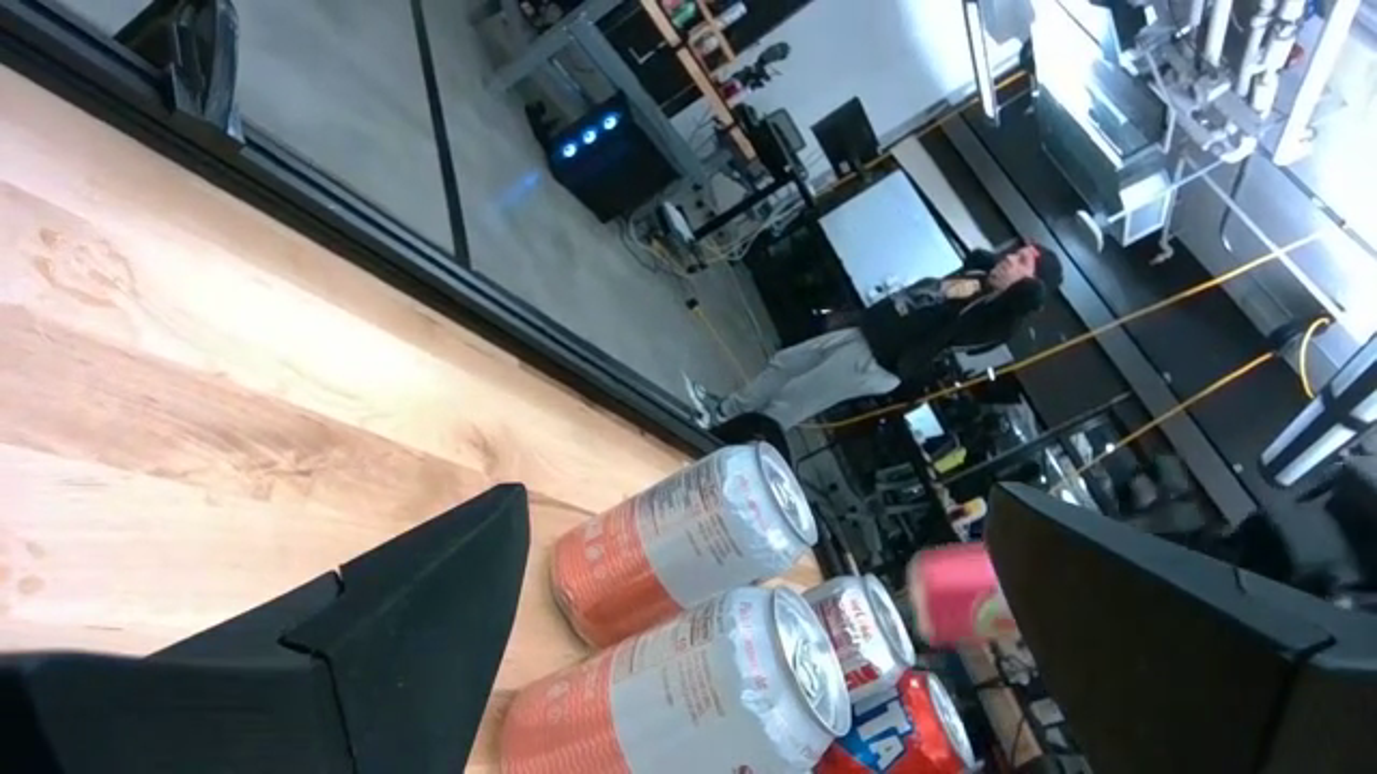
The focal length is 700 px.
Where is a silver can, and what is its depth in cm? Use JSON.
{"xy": [853, 603], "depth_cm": 37.5}
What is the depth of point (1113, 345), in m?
3.49
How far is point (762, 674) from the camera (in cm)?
23.0
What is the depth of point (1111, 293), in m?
3.57
